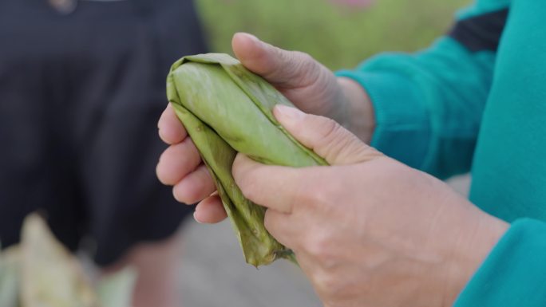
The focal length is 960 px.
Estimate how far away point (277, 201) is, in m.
0.509
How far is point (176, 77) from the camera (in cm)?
54.6
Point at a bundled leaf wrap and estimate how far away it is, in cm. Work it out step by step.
Pixel: (231, 131)
Endpoints: (205, 55), (278, 256)
Apparent size = sqrt((278 - 205)**2 + (256 - 55)**2) = 214 px
Real size ~ 12.3 cm
Distance from the camera = focal length * real size / apparent size = 960 * 12.3 / 214 = 55.2 cm
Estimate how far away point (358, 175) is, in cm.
49.2
